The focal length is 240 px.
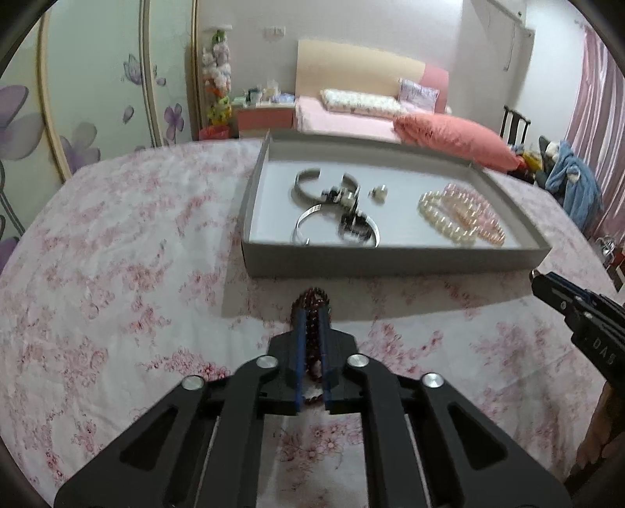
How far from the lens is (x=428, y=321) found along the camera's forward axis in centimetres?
15.4

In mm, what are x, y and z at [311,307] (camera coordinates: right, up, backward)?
(0, -28, -126)

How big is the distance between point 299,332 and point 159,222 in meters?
0.187

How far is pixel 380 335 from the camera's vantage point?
14.5 cm

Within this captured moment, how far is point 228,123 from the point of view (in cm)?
173.2

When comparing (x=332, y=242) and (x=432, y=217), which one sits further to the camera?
(x=432, y=217)

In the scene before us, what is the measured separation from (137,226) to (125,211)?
4.3 cm

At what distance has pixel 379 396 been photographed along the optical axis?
60 millimetres

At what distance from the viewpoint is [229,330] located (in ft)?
0.455

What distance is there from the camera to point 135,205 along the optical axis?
0.218m

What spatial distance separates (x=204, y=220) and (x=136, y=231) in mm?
75

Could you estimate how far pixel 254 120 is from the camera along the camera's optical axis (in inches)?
65.72

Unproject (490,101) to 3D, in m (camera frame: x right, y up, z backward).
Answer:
(2.099, 1.800, -1.801)

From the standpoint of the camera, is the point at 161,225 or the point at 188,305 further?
the point at 161,225

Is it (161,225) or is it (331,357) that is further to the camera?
(161,225)

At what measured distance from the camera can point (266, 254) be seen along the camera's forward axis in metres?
0.150

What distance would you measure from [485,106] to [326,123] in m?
2.205

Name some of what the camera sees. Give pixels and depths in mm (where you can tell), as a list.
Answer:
- patterned pillow [359,99]: 1582 mm
- pink nightstand [265,115]: 1646 mm
- dark red bead bracelet [311,299]
- blue garment [574,183]
- pink floral cloth [116,273]: 154 mm
- bed [351,117]: 1502 mm
